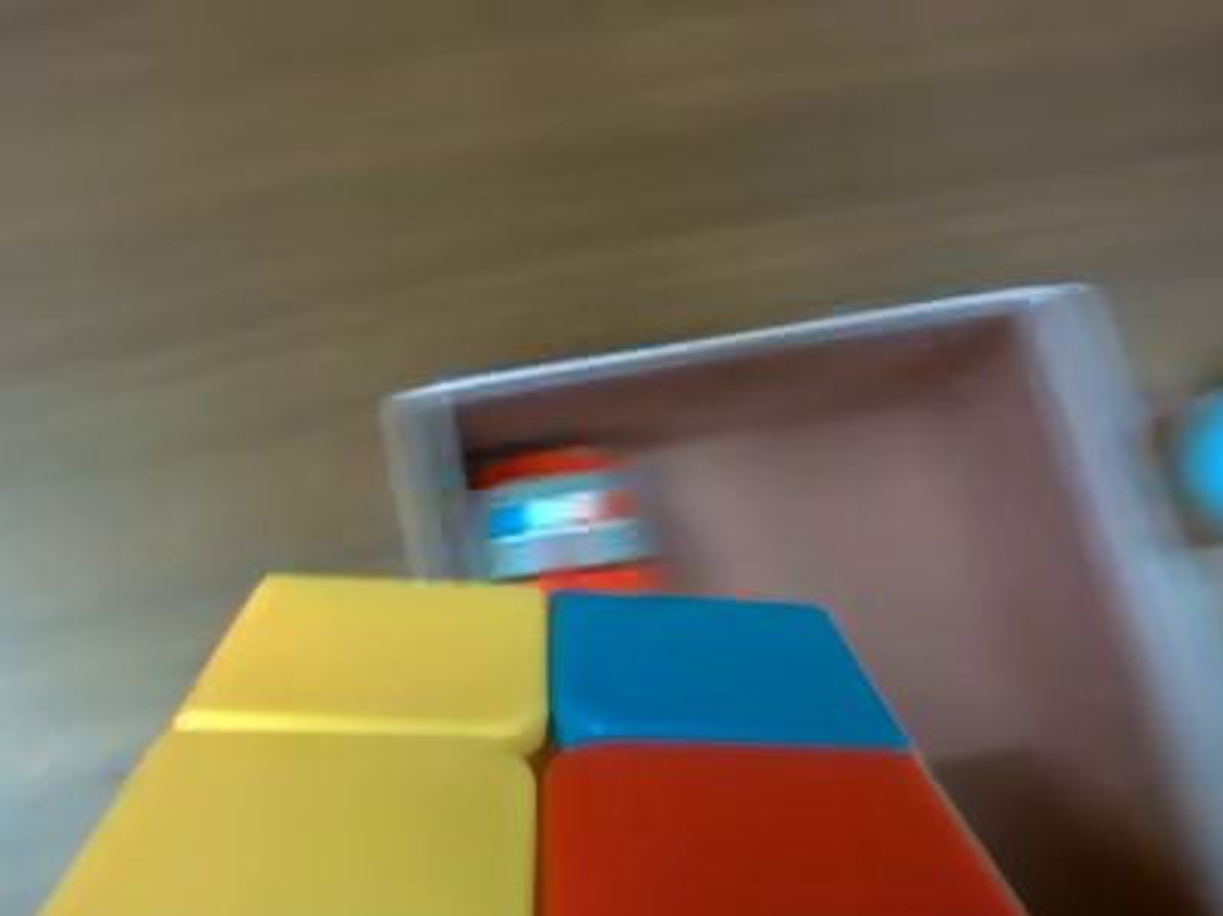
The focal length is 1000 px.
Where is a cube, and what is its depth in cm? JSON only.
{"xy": [678, 669], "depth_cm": 8.0}
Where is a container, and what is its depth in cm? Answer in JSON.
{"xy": [890, 454], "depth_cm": 36.1}
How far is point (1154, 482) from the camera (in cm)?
36.7
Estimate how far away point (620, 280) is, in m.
0.371
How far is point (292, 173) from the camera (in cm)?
37.2
